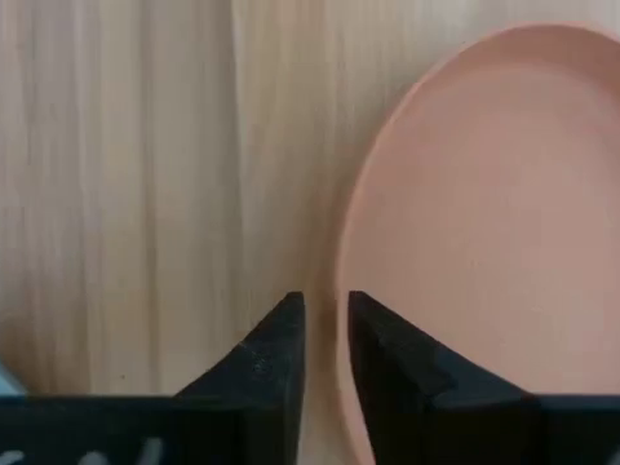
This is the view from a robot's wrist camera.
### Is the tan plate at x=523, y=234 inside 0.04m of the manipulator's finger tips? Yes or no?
no

